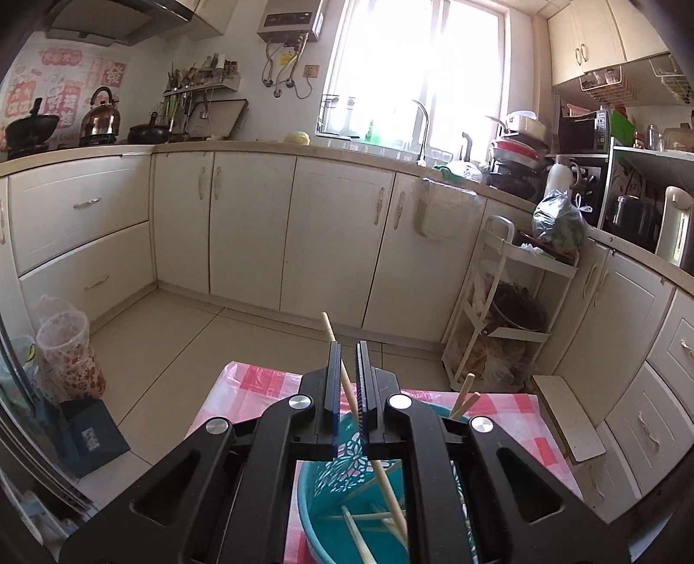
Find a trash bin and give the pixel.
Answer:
[65, 347]

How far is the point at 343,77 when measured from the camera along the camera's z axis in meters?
1.321

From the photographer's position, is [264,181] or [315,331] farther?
[315,331]

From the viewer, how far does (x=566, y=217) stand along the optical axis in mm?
643

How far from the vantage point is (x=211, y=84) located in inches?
46.46

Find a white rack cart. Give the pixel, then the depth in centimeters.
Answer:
(515,333), 86.6 centimeters

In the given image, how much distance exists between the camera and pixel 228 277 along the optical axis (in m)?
1.177

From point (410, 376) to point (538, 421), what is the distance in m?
0.745

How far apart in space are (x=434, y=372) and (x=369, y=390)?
45.20 inches

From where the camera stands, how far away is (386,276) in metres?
1.082

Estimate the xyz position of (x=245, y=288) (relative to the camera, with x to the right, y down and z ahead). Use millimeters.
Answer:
(-463, 36, 1188)

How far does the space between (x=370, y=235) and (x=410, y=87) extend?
1.119 metres

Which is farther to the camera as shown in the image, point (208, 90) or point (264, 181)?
point (208, 90)

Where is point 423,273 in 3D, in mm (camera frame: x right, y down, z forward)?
(325, -29, 1064)

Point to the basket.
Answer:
(329, 512)

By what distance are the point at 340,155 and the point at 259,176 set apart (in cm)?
33.7

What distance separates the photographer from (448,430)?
0.076 m

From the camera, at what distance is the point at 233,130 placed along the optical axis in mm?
1370

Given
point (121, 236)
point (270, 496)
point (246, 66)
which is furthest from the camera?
point (246, 66)

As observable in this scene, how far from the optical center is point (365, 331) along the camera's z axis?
1.197 metres
